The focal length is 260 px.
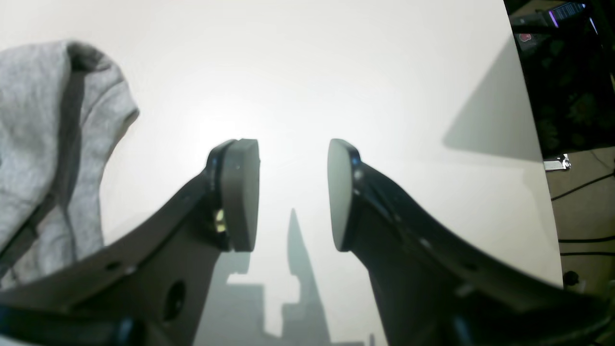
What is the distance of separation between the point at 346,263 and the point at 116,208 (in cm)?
17.0

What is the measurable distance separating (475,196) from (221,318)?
262 millimetres

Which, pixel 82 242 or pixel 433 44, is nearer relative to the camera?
pixel 82 242

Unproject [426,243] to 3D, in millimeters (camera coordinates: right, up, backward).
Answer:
(27, -16, -59)

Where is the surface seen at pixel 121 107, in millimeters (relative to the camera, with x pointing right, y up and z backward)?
(-128, 45, -180)

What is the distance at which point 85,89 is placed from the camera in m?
0.174

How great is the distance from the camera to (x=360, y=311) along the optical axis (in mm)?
214

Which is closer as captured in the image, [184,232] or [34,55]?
[184,232]

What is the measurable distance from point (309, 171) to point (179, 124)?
0.104 m

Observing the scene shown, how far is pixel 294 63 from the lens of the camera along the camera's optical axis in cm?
22.9

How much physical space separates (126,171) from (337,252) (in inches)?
6.44

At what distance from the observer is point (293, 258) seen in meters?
0.203

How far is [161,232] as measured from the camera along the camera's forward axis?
65mm

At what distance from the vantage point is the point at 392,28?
10.68 inches

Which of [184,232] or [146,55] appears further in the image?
[146,55]

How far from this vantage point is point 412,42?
10.89 inches

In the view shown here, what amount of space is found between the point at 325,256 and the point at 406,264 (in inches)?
6.07

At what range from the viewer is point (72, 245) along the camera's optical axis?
16.0cm

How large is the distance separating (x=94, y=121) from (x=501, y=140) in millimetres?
381

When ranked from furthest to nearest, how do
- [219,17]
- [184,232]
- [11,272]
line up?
[219,17]
[11,272]
[184,232]

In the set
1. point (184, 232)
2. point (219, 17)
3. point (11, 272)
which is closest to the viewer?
point (184, 232)

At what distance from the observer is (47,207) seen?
158mm

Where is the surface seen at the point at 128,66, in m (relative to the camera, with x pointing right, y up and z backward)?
(-0.127, 0.076, -0.185)
